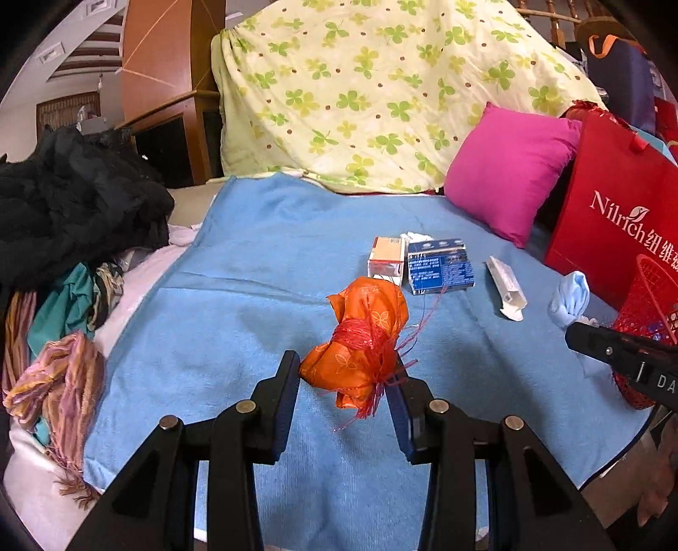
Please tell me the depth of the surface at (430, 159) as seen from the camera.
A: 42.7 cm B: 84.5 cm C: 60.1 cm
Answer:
B
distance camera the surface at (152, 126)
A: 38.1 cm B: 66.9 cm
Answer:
B
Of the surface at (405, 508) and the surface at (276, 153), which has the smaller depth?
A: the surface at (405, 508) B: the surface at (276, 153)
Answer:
A
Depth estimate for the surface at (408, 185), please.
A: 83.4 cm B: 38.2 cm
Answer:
A
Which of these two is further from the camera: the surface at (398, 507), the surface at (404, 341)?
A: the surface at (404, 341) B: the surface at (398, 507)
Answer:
A
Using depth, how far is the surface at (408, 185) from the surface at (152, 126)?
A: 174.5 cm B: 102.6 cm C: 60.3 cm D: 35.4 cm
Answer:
B
